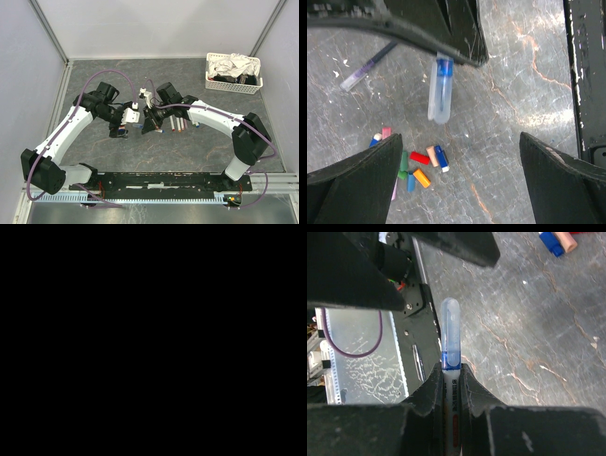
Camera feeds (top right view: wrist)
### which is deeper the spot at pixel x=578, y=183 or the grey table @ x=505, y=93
It would be the grey table @ x=505, y=93.

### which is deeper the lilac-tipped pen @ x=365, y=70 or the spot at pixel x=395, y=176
It would be the lilac-tipped pen @ x=365, y=70.

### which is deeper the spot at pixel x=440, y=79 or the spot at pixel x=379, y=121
It would be the spot at pixel x=379, y=121.

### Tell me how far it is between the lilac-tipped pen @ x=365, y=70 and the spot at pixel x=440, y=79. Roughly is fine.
Estimated: 22cm.

